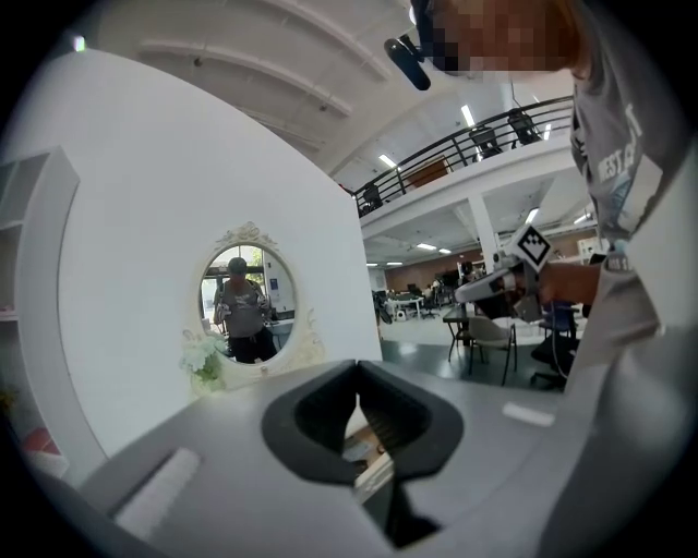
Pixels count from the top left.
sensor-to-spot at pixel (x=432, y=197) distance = 8.5 feet
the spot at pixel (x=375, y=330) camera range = 4.4 feet
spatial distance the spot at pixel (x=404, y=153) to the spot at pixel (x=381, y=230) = 11.2 feet
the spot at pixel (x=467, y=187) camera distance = 7.0 feet
